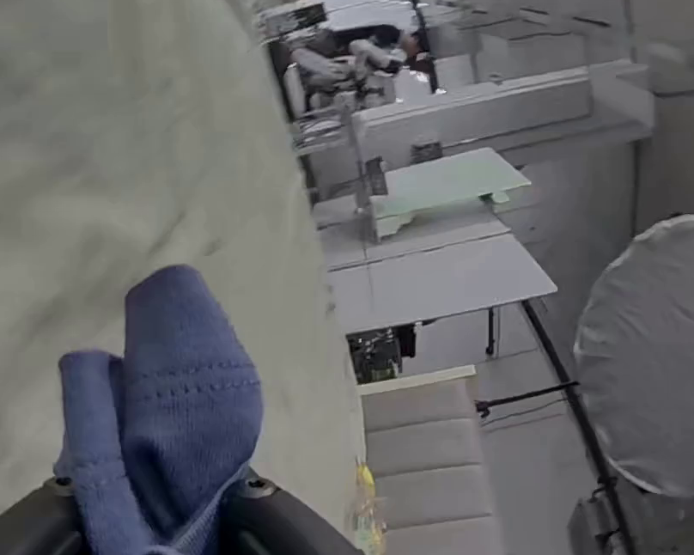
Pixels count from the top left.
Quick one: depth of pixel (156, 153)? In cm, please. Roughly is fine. ~26 cm.
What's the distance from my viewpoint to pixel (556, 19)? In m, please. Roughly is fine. ~6.62 m.
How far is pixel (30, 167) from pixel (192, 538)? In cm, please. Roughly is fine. ~14 cm.
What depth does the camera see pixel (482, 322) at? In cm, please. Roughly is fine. ~911 cm.
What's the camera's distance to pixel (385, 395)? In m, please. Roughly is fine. ~1.53 m.
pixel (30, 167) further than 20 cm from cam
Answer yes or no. No.
